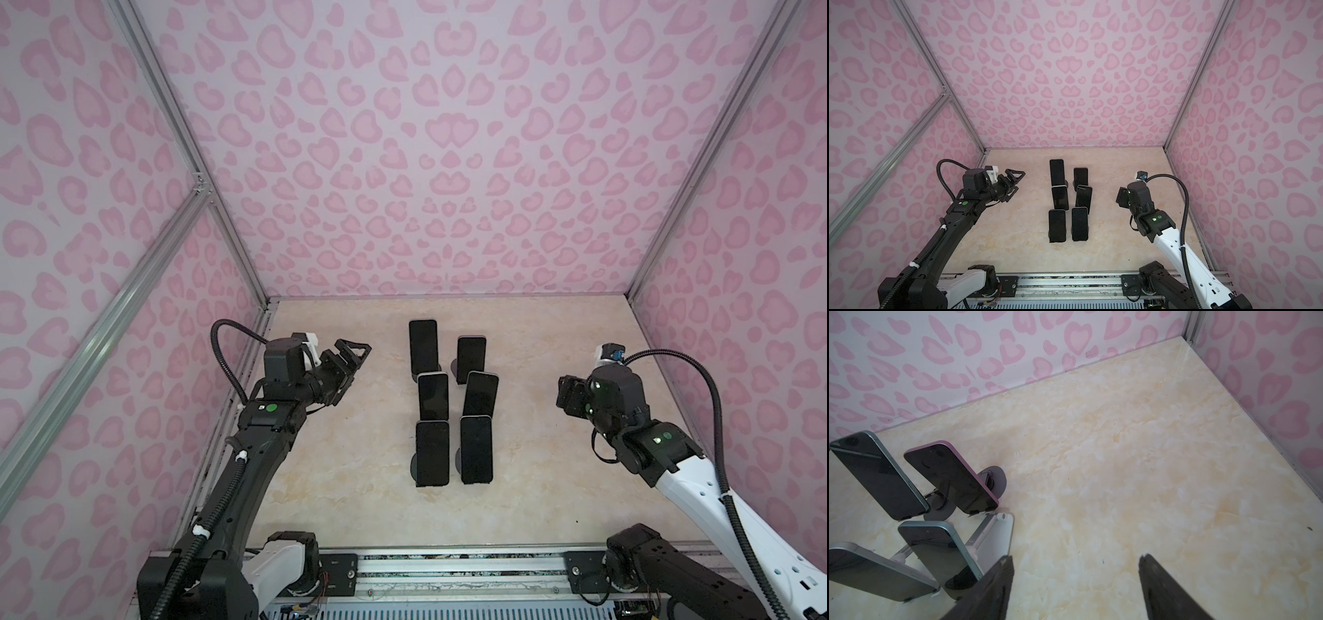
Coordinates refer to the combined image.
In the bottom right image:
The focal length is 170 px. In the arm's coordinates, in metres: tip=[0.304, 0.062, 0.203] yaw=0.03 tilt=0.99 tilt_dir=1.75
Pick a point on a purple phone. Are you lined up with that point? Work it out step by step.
Purple phone: pixel (952, 476)
Where the gripper would land if lowered vertically: (1101, 567)
Gap right in the image: about -0.216 m
Gap up in the image: about 0.119 m
Image right, in the arm's axes = (cos(yaw), sin(yaw)) = (cos(0.03), sin(0.03)) = (1.000, 0.030)
Image up, in the arm's axes = (-sin(yaw), cos(yaw)) = (-0.030, 1.000)
Move = gap right * image right + gap up * image up = -0.216 * (1.000, 0.030) + 0.119 * (-0.030, 1.000) = (-0.220, 0.113) m
New position = tip + move = (0.304, 0.062) + (-0.220, 0.113) = (0.084, 0.175) m
Length of the move = sqrt((-0.220)^2 + 0.113^2) = 0.247 m
Lined up (within 0.02 m)? 0.247 >= 0.02, so no
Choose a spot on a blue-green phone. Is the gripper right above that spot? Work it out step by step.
Blue-green phone: pixel (941, 549)
Where the gripper would land if lowered vertically: (1101, 567)
Gap right in the image: about -0.179 m
Gap up in the image: about 0.019 m
Image right, in the arm's axes = (cos(yaw), sin(yaw)) = (cos(0.03), sin(0.03)) = (1.000, 0.030)
Image up, in the arm's axes = (-sin(yaw), cos(yaw)) = (-0.030, 1.000)
Move = gap right * image right + gap up * image up = -0.179 * (1.000, 0.030) + 0.019 * (-0.030, 1.000) = (-0.180, 0.014) m
New position = tip + move = (0.304, 0.062) + (-0.180, 0.014) = (0.124, 0.076) m
Length of the move = sqrt((-0.180)^2 + 0.014^2) = 0.181 m
Lined up (within 0.02 m)? 0.181 >= 0.02, so no
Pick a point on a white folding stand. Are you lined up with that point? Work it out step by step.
White folding stand: pixel (996, 538)
Where the gripper would land if lowered vertically: (1101, 567)
Gap right in the image: about -0.184 m
Gap up in the image: about 0.046 m
Image right, in the arm's axes = (cos(yaw), sin(yaw)) = (cos(0.03), sin(0.03)) = (1.000, 0.030)
Image up, in the arm's axes = (-sin(yaw), cos(yaw)) = (-0.030, 1.000)
Move = gap right * image right + gap up * image up = -0.184 * (1.000, 0.030) + 0.046 * (-0.030, 1.000) = (-0.185, 0.040) m
New position = tip + move = (0.304, 0.062) + (-0.185, 0.040) = (0.119, 0.102) m
Length of the move = sqrt((-0.185)^2 + 0.040^2) = 0.189 m
Lined up (within 0.02 m)? 0.189 >= 0.02, so no
